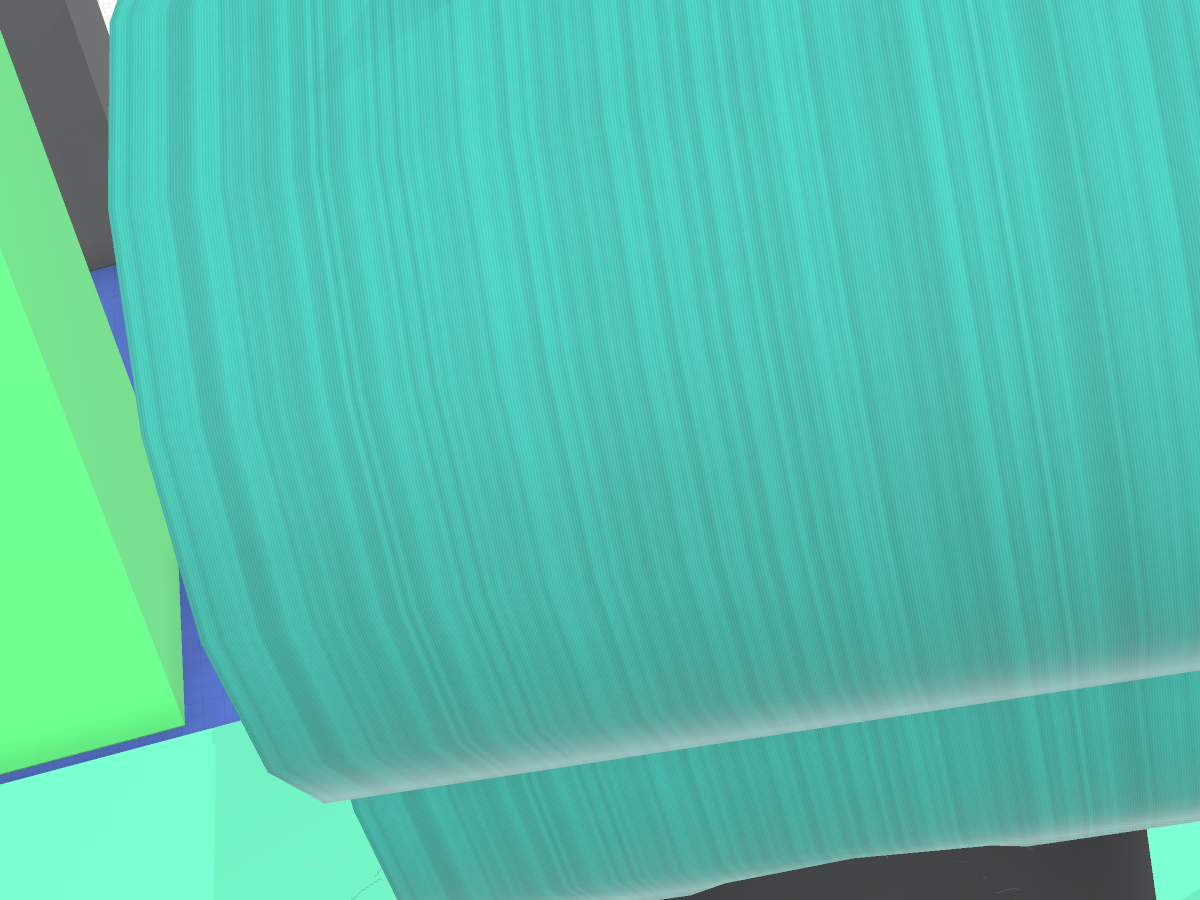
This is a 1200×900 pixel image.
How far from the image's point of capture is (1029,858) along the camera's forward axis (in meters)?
0.363

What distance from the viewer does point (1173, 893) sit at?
545mm

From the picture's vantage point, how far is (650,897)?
365 mm

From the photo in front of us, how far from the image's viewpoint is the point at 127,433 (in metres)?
2.153

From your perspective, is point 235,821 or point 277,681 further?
point 235,821

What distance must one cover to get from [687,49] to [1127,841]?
0.159m

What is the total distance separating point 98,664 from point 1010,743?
174.6 centimetres

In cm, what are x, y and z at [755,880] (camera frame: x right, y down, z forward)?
(2.0, 5.5, 35.9)

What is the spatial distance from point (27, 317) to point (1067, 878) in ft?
5.135

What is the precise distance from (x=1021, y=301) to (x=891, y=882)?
116mm

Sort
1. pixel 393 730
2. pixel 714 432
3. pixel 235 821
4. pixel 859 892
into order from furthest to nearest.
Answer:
pixel 235 821 → pixel 859 892 → pixel 393 730 → pixel 714 432

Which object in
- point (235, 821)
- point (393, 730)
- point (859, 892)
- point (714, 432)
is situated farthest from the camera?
point (235, 821)

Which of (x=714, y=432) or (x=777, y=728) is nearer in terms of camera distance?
(x=714, y=432)

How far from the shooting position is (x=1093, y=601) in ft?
0.924

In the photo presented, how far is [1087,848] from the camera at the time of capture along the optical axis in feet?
1.214

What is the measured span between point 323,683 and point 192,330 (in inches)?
1.57

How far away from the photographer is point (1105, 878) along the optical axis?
37.6 cm

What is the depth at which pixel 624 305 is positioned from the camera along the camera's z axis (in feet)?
0.877

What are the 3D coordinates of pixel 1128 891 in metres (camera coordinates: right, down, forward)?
(0.073, 0.061, 0.386)

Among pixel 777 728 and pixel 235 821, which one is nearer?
pixel 777 728

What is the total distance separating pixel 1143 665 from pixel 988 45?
0.075m

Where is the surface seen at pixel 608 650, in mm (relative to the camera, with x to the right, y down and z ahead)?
(1, 20, 285)

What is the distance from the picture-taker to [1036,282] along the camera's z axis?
0.262m
